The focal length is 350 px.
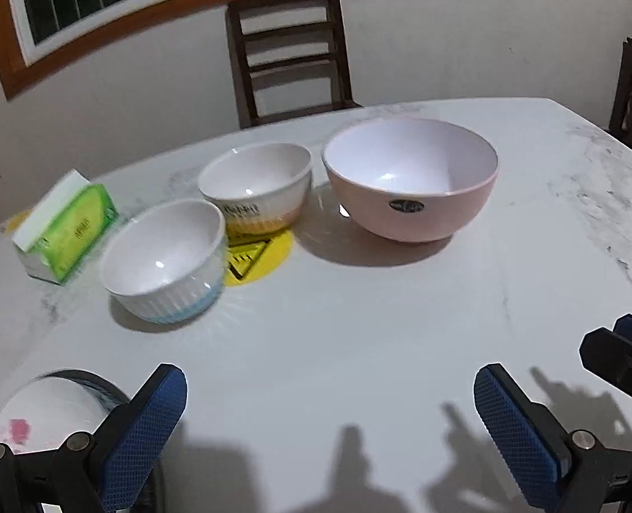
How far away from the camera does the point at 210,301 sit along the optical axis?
0.259m

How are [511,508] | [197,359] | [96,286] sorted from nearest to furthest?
[511,508], [197,359], [96,286]

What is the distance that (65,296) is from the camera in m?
0.318

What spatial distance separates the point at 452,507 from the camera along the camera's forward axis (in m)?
0.143

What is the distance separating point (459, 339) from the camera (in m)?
0.225

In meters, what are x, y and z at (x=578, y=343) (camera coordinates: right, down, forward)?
(0.199, 0.065, 0.199)

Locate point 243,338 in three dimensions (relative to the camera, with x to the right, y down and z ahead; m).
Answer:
(-0.055, 0.062, 0.252)

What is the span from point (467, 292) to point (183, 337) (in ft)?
0.756

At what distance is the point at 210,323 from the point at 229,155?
0.185 metres

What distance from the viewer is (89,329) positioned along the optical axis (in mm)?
277

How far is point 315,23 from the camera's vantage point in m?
0.901

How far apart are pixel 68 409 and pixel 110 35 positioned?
1079mm

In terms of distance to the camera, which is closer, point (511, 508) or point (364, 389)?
point (511, 508)

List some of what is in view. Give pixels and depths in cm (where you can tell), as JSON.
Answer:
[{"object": "large pink bowl", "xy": [411, 178], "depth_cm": 33.9}, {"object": "orange band", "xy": [281, 215]}, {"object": "wooden chair", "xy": [292, 61], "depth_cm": 96.0}, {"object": "white marble table", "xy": [388, 324], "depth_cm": 24.5}, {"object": "yellow sticker", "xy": [254, 257], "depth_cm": 32.0}, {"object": "ribbed white-and-blue bowl", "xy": [164, 259], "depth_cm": 30.9}]

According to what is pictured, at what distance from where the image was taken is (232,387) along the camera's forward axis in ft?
0.727

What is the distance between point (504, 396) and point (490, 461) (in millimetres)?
122

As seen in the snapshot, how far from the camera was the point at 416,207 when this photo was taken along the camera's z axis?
0.224m

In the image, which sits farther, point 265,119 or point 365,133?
point 265,119
